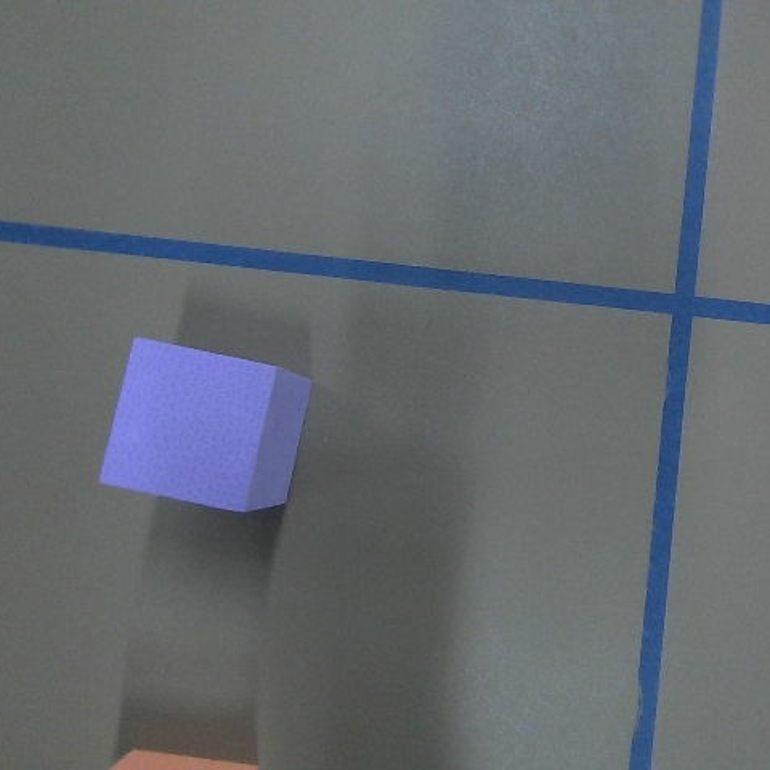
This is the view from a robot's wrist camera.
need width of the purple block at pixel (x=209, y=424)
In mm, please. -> Roughly 80mm.
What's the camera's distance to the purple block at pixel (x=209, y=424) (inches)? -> Looks like 11.7in.
